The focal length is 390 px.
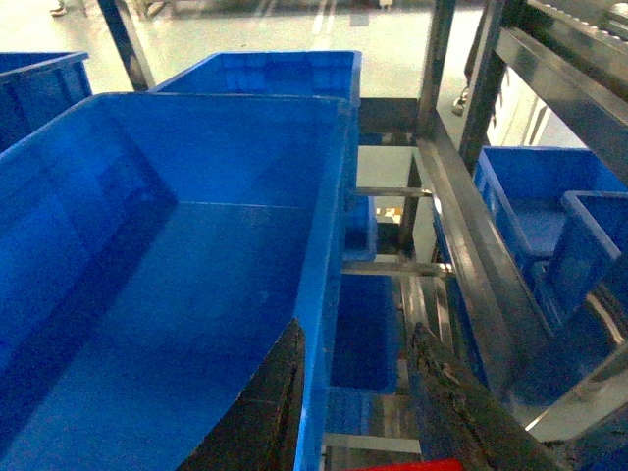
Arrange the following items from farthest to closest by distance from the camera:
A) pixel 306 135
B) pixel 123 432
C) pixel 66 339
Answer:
1. pixel 306 135
2. pixel 66 339
3. pixel 123 432

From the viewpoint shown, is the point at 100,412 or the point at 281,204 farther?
the point at 281,204

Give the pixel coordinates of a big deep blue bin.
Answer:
[196, 148]

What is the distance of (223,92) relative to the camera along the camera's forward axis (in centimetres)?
88.1

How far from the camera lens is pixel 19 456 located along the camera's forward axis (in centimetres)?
32.1

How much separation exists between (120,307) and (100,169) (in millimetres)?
184

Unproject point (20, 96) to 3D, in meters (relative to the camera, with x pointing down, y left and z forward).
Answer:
(-0.284, 0.567, 0.738)

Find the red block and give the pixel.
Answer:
[404,469]

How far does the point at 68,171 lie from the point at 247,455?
48.4 centimetres

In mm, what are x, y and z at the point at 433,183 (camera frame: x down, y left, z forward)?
(-119, -216, 750)

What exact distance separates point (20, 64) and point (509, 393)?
114.0cm

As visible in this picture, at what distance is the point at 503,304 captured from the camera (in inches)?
17.79

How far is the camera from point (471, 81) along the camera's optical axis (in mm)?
831

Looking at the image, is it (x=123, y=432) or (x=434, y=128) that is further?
(x=434, y=128)

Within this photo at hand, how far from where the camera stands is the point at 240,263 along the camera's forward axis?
0.490 m

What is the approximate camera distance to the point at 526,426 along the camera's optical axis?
331 millimetres

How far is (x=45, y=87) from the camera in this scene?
0.798m

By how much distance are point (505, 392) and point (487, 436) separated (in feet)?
1.192

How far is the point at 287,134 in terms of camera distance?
49.6 cm
